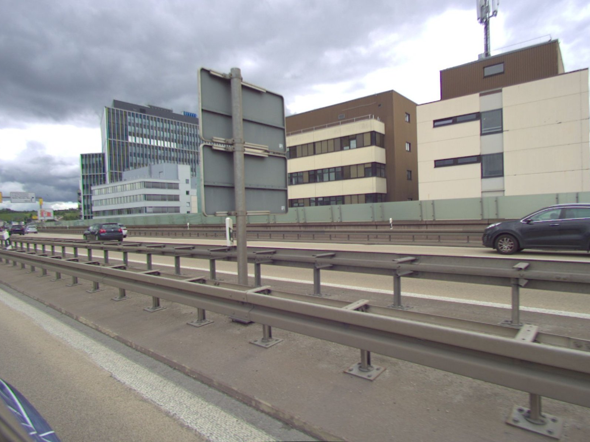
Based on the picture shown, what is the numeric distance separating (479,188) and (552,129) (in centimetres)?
756

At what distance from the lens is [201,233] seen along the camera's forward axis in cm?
3121

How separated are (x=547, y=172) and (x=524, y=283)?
3450 centimetres

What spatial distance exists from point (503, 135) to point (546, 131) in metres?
3.36

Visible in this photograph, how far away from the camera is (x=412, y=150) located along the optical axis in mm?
57295

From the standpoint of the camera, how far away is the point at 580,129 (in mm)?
29871

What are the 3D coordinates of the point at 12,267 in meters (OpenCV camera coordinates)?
(-9.97, 1.61, 13.35)

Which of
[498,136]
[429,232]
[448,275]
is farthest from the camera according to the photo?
[498,136]

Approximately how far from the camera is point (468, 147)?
35.5m

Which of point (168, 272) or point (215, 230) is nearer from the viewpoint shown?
point (168, 272)

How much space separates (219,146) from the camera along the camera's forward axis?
469 cm

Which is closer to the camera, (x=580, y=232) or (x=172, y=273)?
(x=172, y=273)

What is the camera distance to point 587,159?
29623 millimetres

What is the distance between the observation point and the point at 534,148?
32.0 m

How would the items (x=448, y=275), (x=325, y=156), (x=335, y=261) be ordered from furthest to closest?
(x=325, y=156) → (x=335, y=261) → (x=448, y=275)

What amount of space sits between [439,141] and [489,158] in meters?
5.65

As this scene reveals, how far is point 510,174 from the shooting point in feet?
109

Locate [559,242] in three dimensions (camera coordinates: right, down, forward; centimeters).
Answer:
(823, 64, 1115)

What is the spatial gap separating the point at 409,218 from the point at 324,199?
37.2 m

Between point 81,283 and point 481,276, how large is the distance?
8803 millimetres

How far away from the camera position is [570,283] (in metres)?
3.63

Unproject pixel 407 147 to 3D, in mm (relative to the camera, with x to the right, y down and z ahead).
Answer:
(17541, -11120, 56861)
